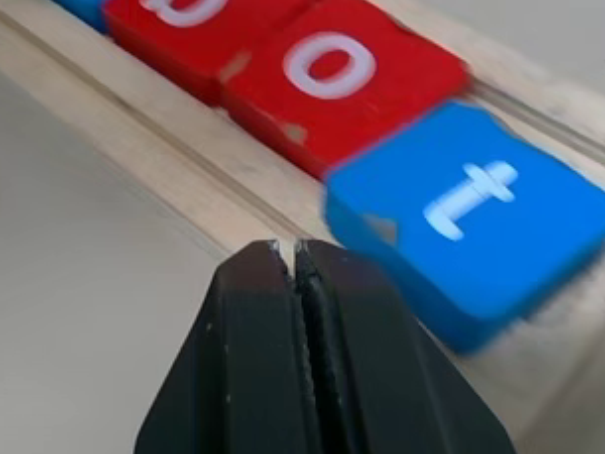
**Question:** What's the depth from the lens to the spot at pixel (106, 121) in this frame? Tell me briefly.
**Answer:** Around 14.0 cm.

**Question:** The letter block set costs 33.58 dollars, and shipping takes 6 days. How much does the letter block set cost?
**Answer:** The letter block set costs 33.58 dollars.

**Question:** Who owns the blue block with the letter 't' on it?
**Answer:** Can't tell from the photo

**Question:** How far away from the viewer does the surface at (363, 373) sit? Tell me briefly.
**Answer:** About 7.1 cm from the camera.

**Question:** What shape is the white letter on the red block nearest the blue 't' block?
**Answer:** A round ring, like an 'o'

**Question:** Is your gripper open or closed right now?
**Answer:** My gripper looks closed, or very nearly so, with its two dark fingers together.

